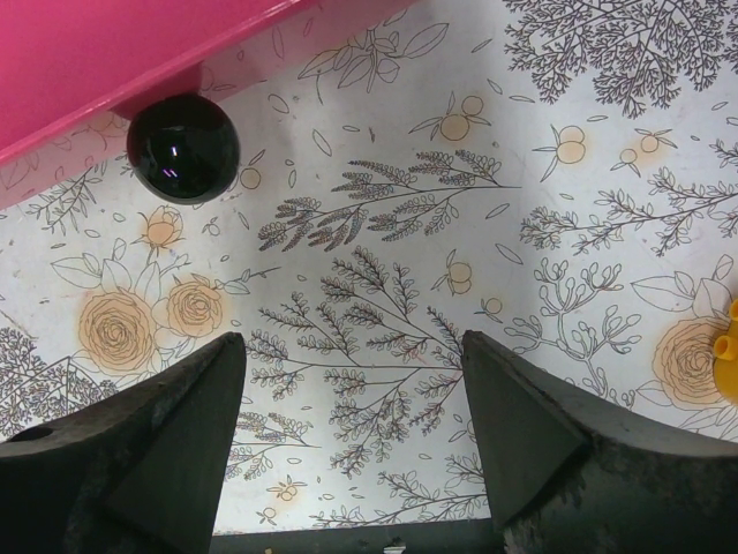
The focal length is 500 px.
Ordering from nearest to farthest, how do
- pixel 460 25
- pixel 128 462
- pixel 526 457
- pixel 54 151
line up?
pixel 128 462
pixel 526 457
pixel 54 151
pixel 460 25

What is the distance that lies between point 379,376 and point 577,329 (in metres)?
0.087

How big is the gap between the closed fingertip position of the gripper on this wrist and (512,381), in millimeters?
58

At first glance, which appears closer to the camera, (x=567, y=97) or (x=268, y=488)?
(x=567, y=97)

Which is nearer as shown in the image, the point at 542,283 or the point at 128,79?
the point at 128,79

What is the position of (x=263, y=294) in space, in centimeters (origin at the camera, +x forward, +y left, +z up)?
(22.3, 4.7, -0.8)

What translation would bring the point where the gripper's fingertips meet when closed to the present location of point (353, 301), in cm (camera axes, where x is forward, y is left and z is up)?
(7.1, 0.2, 0.9)

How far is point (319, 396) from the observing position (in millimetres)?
227

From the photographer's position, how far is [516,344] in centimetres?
21.6

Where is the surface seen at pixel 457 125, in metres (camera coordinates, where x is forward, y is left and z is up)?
(0.206, -0.036, 0.062)

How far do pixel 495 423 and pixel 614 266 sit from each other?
0.123 meters

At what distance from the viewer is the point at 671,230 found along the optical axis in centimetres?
20.4

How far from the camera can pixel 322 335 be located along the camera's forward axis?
0.732ft

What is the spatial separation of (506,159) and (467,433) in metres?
0.120

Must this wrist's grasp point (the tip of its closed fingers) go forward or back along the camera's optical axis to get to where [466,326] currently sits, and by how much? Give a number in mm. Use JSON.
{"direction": "forward", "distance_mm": 68}

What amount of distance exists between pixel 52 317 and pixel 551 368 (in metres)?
0.232

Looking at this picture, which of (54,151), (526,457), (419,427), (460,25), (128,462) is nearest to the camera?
(128,462)

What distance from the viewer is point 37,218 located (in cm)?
22.7

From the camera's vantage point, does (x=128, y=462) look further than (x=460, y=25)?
No

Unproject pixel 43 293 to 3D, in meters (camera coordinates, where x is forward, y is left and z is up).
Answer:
(0.232, 0.156, -0.008)

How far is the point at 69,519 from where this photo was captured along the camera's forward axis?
2.31 inches

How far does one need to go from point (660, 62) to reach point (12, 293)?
0.991 ft

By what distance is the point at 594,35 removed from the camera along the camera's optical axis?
0.197 metres

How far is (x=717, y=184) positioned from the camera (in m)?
0.200

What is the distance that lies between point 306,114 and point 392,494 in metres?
0.175

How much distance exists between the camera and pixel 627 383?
0.703 feet

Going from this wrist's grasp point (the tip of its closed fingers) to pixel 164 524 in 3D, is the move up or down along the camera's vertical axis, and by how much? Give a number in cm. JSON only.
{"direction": "down", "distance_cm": 2.4}
